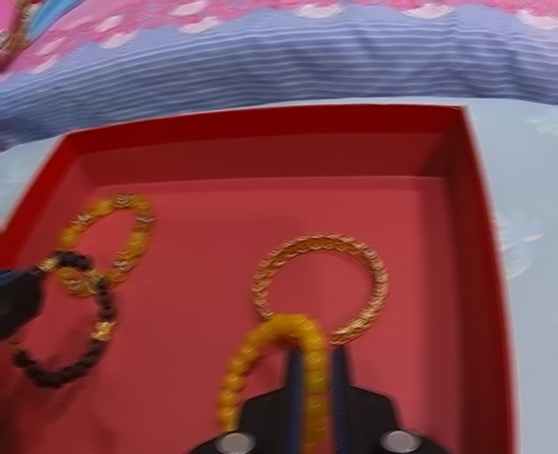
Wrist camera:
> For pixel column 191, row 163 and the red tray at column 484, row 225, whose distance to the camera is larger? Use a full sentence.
Of pixel column 191, row 163 and the red tray at column 484, row 225, the one with the larger depth is pixel column 191, row 163.
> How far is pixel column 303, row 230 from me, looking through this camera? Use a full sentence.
In camera coordinates, pixel column 303, row 230 has a depth of 8.4 in.
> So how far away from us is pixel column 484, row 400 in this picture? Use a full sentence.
The depth of pixel column 484, row 400 is 4.7 in.
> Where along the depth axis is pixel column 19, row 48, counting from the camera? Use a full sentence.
Relative to the camera, pixel column 19, row 48 sits at a depth of 17.6 in.
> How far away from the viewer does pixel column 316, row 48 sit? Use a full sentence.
Relative to the camera, pixel column 316, row 48 sits at a depth of 11.9 in.
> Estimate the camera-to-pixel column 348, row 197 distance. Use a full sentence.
Pixel column 348, row 197 is at a depth of 8.7 in.
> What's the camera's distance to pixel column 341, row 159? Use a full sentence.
Pixel column 341, row 159 sits 8.8 in from the camera.
